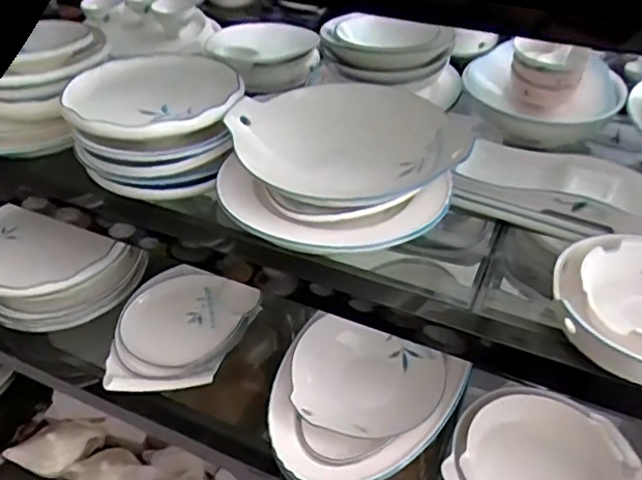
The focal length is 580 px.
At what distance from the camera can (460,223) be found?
0.874m

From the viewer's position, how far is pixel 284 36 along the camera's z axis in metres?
1.162

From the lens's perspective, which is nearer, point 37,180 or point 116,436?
point 37,180

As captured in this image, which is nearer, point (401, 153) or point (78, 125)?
point (78, 125)

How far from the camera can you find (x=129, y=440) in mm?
1404

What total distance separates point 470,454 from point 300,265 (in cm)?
37.9

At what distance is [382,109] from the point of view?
0.867 meters

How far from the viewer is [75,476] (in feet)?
4.215

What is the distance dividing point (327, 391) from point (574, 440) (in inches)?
14.83

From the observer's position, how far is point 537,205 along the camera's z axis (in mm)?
771

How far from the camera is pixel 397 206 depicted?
690 mm

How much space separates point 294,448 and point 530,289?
0.520 metres

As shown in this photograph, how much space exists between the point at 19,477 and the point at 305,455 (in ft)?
3.162

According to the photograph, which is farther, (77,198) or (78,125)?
(77,198)

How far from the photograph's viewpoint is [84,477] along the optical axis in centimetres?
127.5

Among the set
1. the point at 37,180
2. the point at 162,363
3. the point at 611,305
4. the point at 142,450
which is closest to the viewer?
the point at 611,305

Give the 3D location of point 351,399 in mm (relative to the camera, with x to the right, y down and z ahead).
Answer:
(43, 225, 821)

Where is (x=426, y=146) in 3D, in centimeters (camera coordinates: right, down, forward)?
(13.9, -12.4, 77.0)

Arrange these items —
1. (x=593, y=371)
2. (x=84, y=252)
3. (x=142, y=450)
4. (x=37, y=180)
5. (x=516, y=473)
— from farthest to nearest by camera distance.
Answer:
1. (x=142, y=450)
2. (x=84, y=252)
3. (x=37, y=180)
4. (x=516, y=473)
5. (x=593, y=371)

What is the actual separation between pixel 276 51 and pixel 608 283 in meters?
0.781

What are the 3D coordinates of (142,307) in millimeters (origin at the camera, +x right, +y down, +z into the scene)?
(-316, 120, 1032)

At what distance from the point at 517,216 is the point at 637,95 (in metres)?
0.458

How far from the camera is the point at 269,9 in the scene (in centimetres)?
277.7
